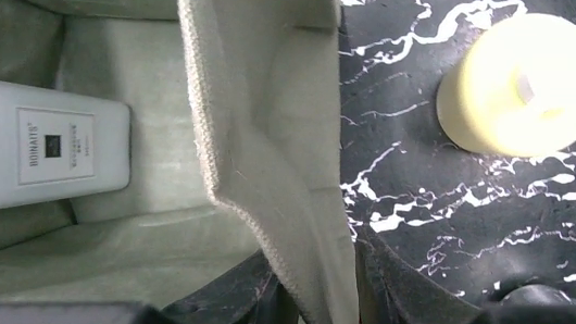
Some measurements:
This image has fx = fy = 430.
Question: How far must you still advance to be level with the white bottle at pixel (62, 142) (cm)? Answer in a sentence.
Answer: Depth-wise, along the approach, the white bottle at pixel (62, 142) lies in front of the fingers by 11.8 centimetres.

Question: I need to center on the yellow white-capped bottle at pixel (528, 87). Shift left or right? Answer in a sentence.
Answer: The side of the gripper that the yellow white-capped bottle at pixel (528, 87) is on is the right.

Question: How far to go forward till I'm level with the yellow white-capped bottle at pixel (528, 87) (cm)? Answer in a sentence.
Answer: To be level with the yellow white-capped bottle at pixel (528, 87), the gripper must still advance 7.4 centimetres.

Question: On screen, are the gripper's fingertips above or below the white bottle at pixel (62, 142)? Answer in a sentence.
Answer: The gripper's fingertips appear below the white bottle at pixel (62, 142) in the image.

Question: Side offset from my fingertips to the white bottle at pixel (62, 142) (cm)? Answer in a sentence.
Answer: To line the gripper up with the white bottle at pixel (62, 142), it needs to move 18.1 centimetres to the left.

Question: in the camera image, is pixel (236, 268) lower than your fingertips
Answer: Yes.

